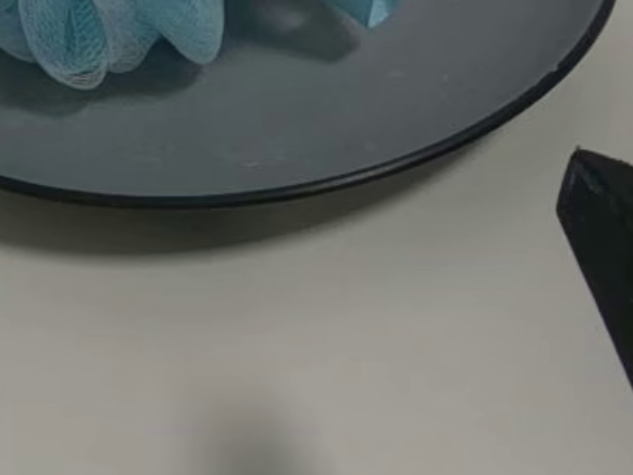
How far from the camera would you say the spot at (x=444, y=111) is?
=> 24.4cm
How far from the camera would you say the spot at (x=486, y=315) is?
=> 22.7cm
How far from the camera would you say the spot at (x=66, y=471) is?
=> 19.7cm
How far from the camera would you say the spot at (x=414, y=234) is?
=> 24.1cm
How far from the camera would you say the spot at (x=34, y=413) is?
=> 20.5cm
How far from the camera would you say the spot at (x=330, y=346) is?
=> 22.0cm
